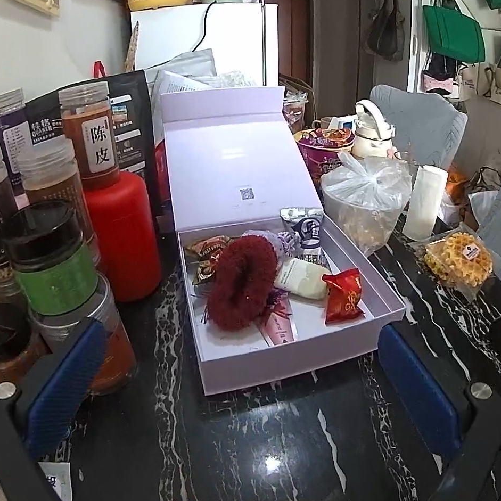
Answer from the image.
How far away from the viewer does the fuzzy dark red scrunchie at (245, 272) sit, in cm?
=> 35.2 cm
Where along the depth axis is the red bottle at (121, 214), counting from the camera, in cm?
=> 34.9 cm
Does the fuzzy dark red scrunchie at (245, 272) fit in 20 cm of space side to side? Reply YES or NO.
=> YES
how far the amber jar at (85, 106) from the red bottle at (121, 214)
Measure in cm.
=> 12.7 cm
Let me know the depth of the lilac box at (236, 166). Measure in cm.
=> 51.3 cm
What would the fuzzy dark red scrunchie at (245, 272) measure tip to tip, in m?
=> 0.107 m
